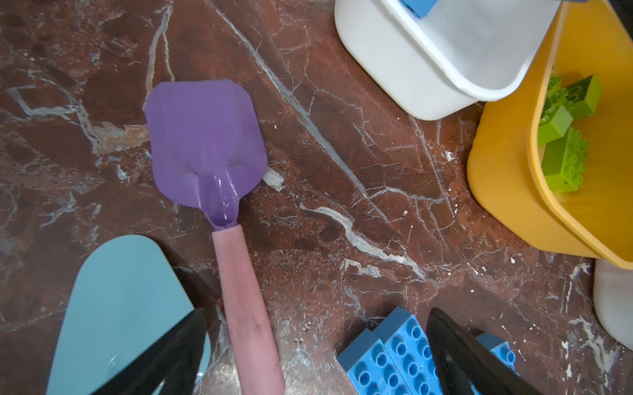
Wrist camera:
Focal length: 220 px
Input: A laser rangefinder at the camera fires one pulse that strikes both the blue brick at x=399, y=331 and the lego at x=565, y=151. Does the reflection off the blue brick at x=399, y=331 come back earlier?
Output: Yes
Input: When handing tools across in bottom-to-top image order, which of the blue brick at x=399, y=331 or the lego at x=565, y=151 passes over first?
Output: The blue brick
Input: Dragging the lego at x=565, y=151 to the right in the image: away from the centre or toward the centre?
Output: Away from the centre
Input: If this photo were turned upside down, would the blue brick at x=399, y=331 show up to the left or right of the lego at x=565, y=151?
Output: Right
